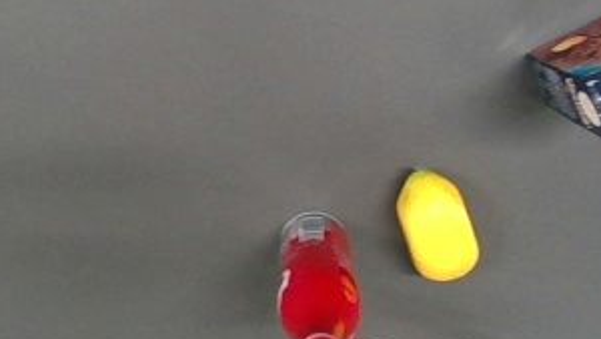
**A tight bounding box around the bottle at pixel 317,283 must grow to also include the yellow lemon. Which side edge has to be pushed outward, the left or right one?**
right

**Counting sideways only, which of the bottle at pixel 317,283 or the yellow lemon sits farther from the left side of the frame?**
the yellow lemon

